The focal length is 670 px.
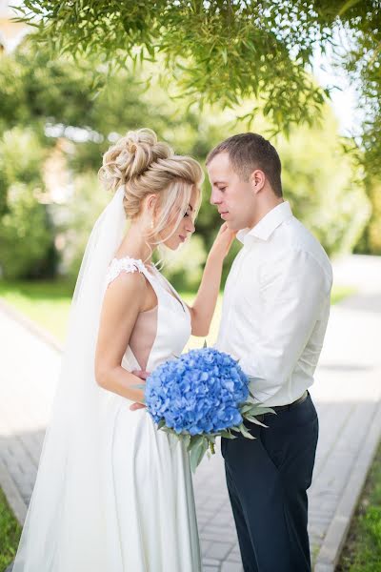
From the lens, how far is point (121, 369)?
309cm

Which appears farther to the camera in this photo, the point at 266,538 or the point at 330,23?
the point at 330,23

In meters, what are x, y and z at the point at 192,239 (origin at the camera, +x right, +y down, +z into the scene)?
(0.08, -1.49, 21.66)

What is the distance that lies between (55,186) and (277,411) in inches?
966

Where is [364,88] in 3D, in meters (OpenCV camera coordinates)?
(1.30, -1.48, 5.00)

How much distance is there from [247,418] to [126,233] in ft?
3.91

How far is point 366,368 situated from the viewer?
11.7 m

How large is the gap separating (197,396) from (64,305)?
52.0 ft

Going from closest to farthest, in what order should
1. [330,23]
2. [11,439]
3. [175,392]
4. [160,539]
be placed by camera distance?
1. [175,392]
2. [160,539]
3. [330,23]
4. [11,439]

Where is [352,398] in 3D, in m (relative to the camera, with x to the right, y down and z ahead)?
(2.34, 1.61, 9.64)

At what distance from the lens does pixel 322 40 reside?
14.2 feet

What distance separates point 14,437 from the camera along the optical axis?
759 centimetres

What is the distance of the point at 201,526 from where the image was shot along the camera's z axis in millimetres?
5363

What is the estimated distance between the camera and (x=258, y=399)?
2.93m

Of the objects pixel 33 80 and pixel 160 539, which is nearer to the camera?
pixel 160 539

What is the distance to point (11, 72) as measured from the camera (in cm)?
2248

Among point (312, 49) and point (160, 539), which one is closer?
point (160, 539)

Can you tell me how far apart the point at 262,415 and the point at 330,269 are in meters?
0.74

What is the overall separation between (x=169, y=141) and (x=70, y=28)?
57.7ft

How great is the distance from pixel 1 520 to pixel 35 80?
2025 centimetres

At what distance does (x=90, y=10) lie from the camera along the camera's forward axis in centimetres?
404

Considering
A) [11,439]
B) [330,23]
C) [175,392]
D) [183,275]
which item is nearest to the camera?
[175,392]

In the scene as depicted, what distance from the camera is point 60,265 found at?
85.4ft
